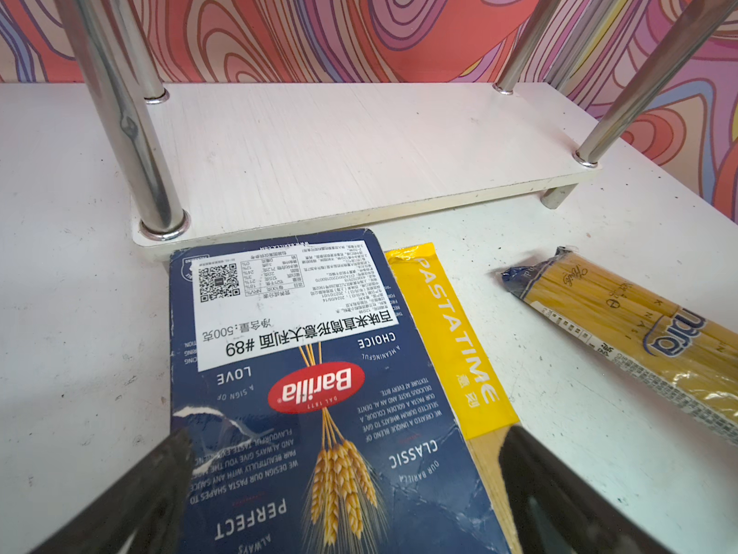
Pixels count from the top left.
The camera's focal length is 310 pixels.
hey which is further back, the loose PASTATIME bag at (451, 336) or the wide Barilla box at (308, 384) The loose PASTATIME bag.
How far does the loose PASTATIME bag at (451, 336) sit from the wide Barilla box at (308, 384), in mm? 126 mm.
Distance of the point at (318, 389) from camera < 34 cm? Yes.
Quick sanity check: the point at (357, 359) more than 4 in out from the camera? Yes.
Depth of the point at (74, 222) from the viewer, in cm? 25.2 cm.
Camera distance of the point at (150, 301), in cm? 23.0 cm.
